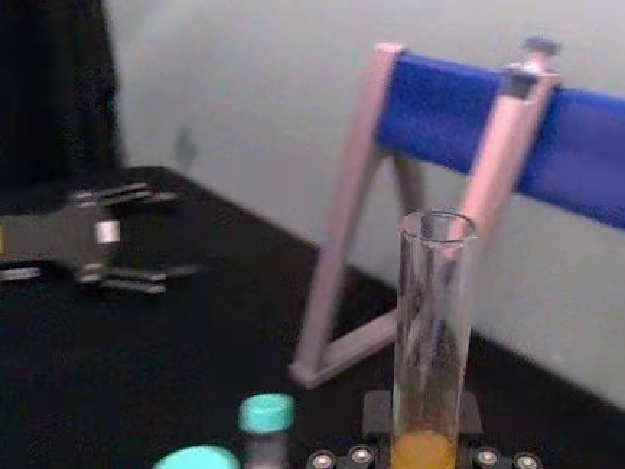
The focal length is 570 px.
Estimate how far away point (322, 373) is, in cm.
47.1
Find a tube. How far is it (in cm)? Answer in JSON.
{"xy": [436, 390], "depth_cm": 12.7}
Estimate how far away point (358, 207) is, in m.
0.43
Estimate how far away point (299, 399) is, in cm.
45.6
